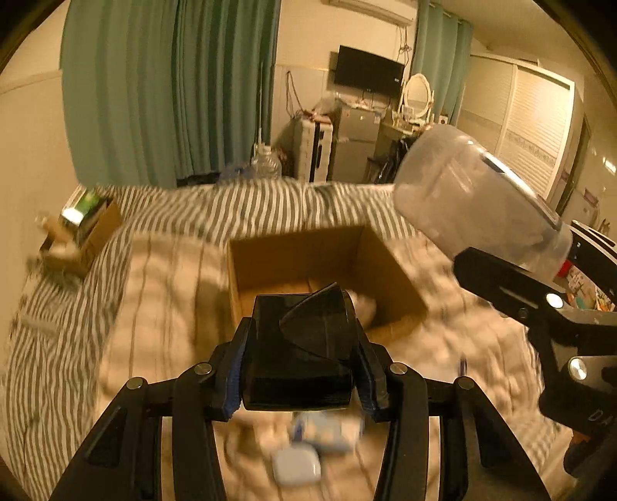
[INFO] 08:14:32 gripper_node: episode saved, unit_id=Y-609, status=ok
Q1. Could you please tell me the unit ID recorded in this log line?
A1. Y-609

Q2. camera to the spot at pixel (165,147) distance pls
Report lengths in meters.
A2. ~1.586m

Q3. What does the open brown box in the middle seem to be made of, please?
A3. Cardboard

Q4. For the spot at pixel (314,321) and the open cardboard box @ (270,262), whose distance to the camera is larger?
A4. the open cardboard box @ (270,262)

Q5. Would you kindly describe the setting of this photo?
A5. It is a lived-in bedroom, seen from above a bed with striped and checked covers.

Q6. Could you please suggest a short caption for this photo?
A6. Robot gripper over a cluttered bed

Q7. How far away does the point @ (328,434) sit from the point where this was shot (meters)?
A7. ~0.198m

